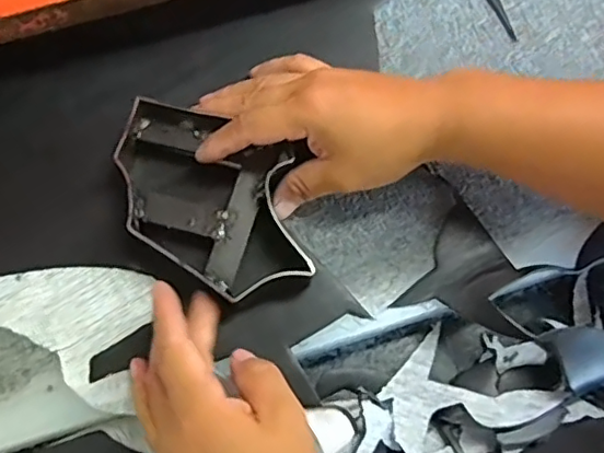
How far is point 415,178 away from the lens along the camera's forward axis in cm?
41.3

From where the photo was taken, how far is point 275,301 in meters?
0.38

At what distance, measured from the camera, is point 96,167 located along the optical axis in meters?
0.41

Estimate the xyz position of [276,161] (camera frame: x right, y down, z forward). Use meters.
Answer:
(-0.017, -0.042, 0.397)

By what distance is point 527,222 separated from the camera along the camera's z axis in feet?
1.33

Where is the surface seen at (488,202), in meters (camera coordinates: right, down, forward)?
(0.124, -0.016, 0.409)

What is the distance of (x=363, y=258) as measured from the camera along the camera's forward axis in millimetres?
397

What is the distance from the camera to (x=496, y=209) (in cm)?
40.9

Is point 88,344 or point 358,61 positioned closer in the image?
point 88,344

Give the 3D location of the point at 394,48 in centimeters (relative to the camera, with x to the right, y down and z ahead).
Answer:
(6.6, -12.8, 44.3)

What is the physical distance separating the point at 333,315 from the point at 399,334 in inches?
2.43

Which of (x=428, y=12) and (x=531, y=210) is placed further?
(x=428, y=12)

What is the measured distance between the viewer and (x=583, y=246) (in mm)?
397

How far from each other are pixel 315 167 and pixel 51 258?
17.5 cm

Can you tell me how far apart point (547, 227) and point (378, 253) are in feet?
0.37

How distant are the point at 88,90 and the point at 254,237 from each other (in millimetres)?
165

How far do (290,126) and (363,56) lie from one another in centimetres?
11.6

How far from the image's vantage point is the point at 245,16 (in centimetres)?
45.8

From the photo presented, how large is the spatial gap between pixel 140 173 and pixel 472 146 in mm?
212

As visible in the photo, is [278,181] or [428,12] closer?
[278,181]

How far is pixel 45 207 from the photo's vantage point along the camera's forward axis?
397 millimetres
